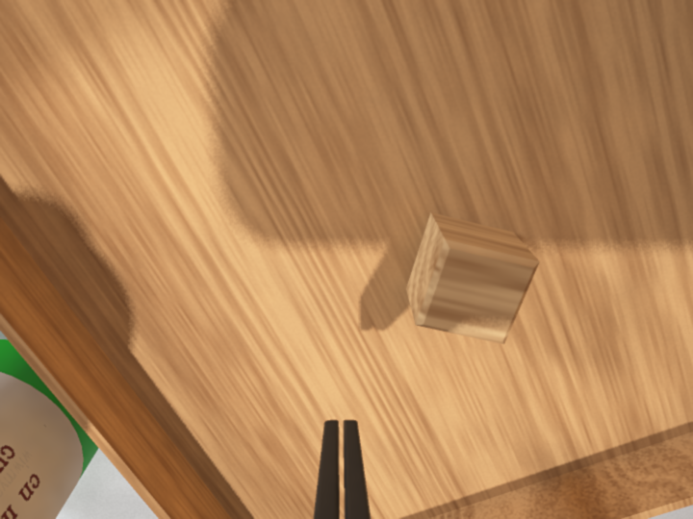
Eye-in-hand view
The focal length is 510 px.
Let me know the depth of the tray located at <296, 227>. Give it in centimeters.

14.7 cm

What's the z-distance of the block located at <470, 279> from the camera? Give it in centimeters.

12.6 cm

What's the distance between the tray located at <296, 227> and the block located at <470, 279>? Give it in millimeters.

52 mm

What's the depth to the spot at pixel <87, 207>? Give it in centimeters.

14.5 cm

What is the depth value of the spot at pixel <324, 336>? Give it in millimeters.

161 mm

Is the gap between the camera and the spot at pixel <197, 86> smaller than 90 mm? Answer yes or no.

no

